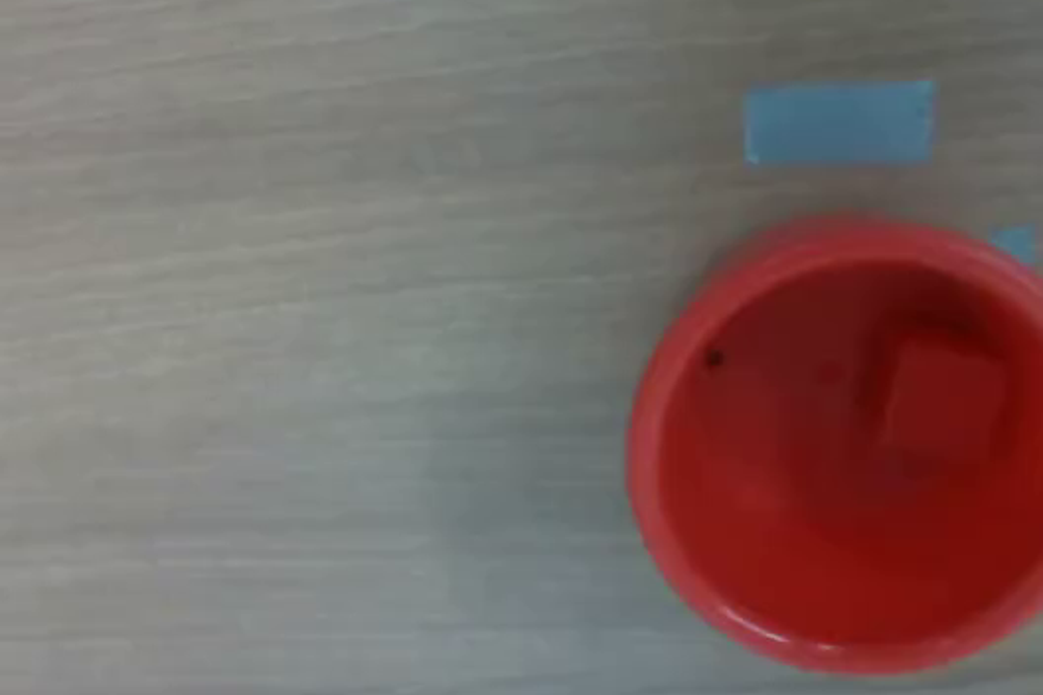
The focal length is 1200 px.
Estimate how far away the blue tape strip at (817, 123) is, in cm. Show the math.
Physical span ≈ 4.4 cm
Edges: (745, 125), (932, 122)
Apparent span = √((932 − 745)² + (125 − 122)²) = 187 px
Distance from the camera = focal length × physical span / apparent span = 1200 × 4.4 / 187 = 28.2 cm
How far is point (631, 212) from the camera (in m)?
0.298
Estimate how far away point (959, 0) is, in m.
0.278
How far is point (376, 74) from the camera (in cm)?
29.1
